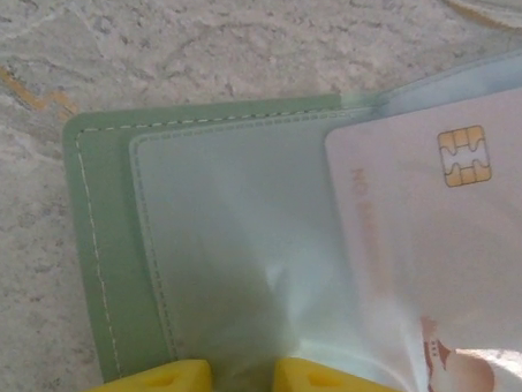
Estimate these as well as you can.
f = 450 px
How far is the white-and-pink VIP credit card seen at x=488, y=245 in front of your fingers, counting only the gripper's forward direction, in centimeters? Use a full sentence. Moving straight along its axis, the tool tip reaches the level of the white-and-pink VIP credit card seen at x=488, y=245 after 1.4cm.
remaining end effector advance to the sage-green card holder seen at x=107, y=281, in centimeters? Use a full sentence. The forward distance from the fingertips along the approach axis to the sage-green card holder seen at x=107, y=281 is 0.9cm.
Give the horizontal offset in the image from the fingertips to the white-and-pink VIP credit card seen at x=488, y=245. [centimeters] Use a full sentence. Compared with the fingertips, the white-and-pink VIP credit card seen at x=488, y=245 sits off to the side by 5.2cm right.
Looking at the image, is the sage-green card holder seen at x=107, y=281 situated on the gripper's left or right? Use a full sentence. Horizontally, the sage-green card holder seen at x=107, y=281 is offset from the gripper to the left.
